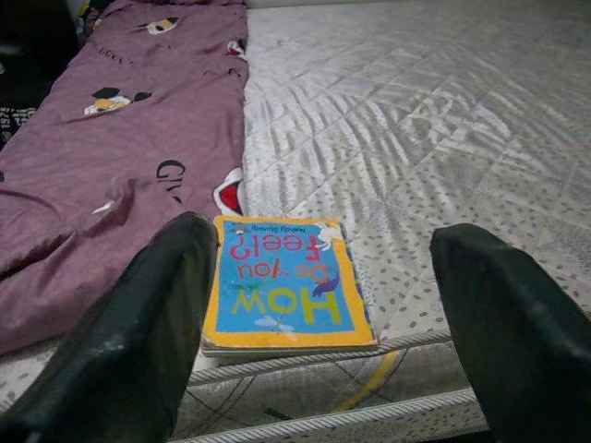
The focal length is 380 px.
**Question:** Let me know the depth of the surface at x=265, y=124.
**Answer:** The surface at x=265, y=124 sits about 712 millimeters away.

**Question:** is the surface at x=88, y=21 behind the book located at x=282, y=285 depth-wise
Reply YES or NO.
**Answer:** YES.

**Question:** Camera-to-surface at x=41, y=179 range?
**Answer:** I'd say 562 millimeters.

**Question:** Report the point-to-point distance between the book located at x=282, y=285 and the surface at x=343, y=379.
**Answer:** Somewhere around 112 millimeters.

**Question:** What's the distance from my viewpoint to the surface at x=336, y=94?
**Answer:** Its depth is about 803 millimeters.

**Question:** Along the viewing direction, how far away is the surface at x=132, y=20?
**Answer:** Close to 1139 millimeters.

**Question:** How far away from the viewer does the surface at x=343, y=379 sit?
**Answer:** About 362 millimeters from the camera.

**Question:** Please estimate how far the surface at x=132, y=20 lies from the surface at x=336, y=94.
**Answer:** 754 millimeters or so.

